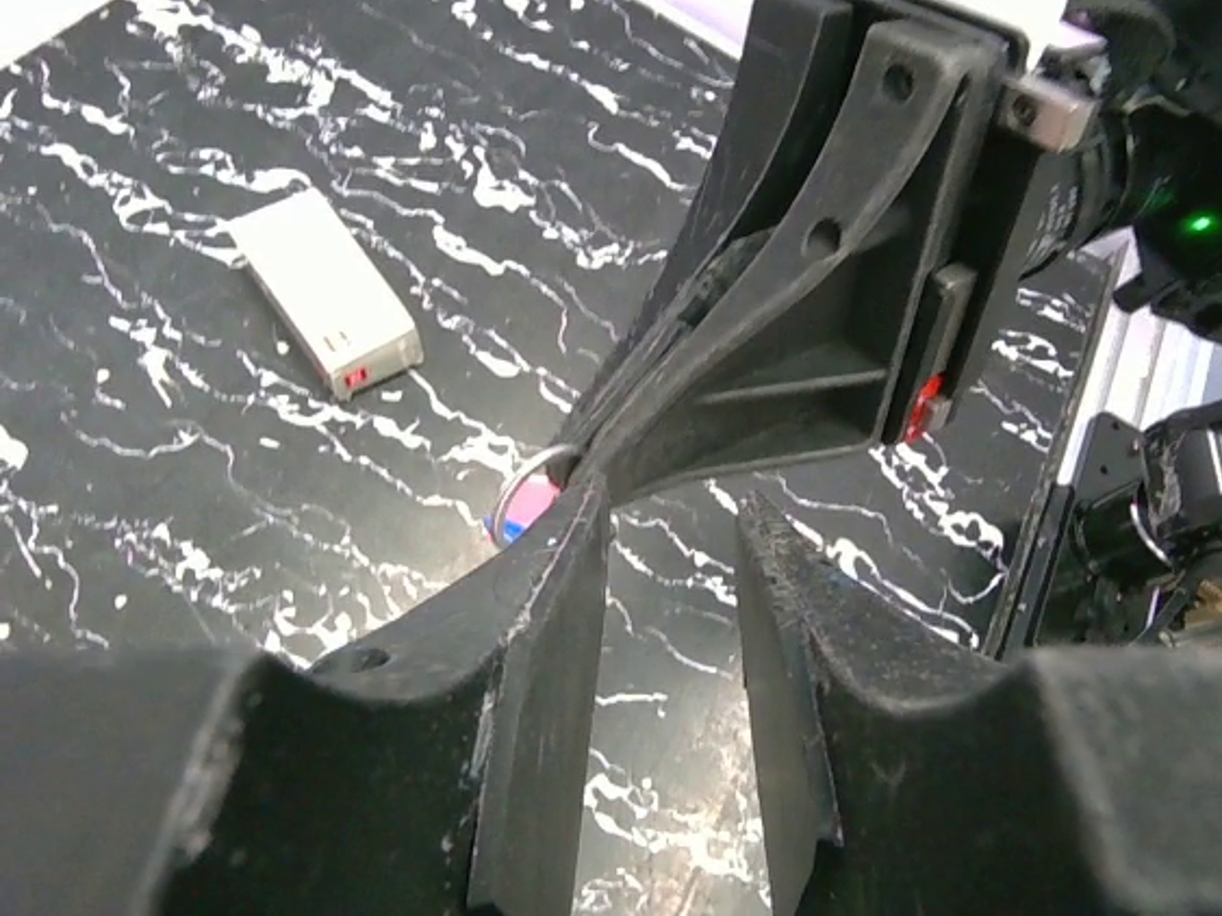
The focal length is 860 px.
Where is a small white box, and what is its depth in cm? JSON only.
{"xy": [320, 281], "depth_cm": 47.0}
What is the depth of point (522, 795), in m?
0.07
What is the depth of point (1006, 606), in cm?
52.5
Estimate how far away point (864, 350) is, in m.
0.21
